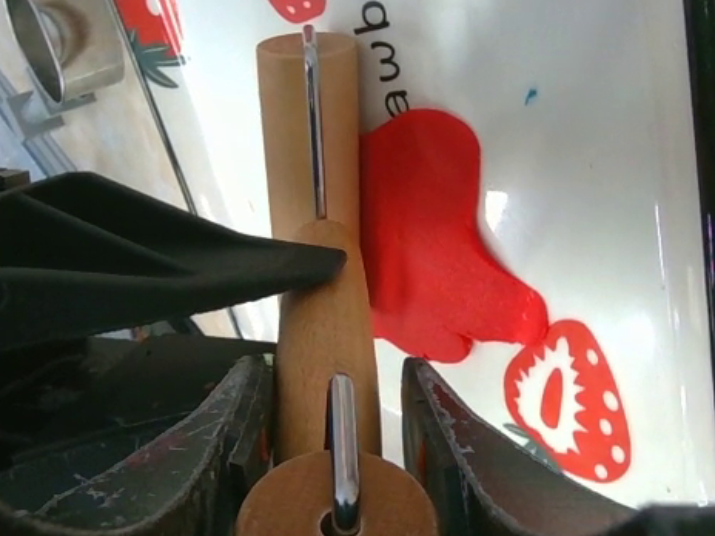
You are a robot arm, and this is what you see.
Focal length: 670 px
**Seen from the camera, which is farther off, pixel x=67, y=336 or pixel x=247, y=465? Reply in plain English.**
From the camera's viewpoint, the farther of pixel x=67, y=336 and pixel x=247, y=465 is pixel x=67, y=336.

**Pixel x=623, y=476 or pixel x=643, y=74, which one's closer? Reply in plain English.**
Between pixel x=643, y=74 and pixel x=623, y=476, the one closer to the camera is pixel x=643, y=74.

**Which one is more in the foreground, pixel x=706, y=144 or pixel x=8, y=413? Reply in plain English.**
Pixel x=706, y=144 and pixel x=8, y=413 differ in depth, and the closer of them is pixel x=706, y=144.

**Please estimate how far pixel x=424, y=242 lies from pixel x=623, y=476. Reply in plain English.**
The straight-line distance between pixel x=424, y=242 and pixel x=623, y=476 is 0.094 m.

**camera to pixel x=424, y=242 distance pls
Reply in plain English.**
Pixel x=424, y=242 lies at roughly 0.221 m from the camera.

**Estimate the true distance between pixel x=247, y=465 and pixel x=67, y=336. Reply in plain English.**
The distance of pixel x=247, y=465 from pixel x=67, y=336 is about 0.068 m.

